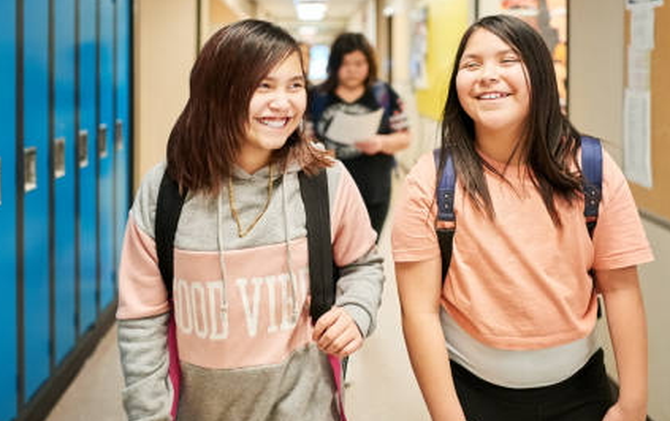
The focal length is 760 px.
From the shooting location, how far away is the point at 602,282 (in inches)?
53.9

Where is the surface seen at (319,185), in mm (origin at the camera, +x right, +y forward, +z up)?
(-27, 1344, 43)

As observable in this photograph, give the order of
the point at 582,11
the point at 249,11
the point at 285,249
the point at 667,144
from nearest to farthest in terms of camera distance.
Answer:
the point at 285,249, the point at 667,144, the point at 582,11, the point at 249,11

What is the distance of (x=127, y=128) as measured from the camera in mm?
4508

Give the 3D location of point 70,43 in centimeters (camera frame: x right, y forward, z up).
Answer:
(-114, 335, 72)

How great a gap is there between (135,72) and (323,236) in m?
3.57

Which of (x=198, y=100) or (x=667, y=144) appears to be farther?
(x=667, y=144)

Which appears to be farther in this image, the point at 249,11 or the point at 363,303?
the point at 249,11

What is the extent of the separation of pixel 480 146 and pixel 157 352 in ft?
2.22

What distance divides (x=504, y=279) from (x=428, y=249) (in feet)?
0.46

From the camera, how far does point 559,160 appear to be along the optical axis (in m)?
1.33

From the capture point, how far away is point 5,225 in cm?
269

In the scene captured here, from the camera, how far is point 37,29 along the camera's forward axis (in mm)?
2910

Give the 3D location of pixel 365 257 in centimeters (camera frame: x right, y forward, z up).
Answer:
(6, 140, -9)

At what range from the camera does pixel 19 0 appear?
2.72 m

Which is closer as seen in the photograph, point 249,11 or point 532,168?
point 532,168

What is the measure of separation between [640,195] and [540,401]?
1.59 meters

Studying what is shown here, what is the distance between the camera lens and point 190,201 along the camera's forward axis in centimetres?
131

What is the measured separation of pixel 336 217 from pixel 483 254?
0.27 metres

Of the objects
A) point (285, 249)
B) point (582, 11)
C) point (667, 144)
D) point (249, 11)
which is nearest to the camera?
point (285, 249)

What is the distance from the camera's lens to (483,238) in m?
1.31

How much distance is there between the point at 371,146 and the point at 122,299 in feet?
7.04

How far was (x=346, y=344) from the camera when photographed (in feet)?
4.12
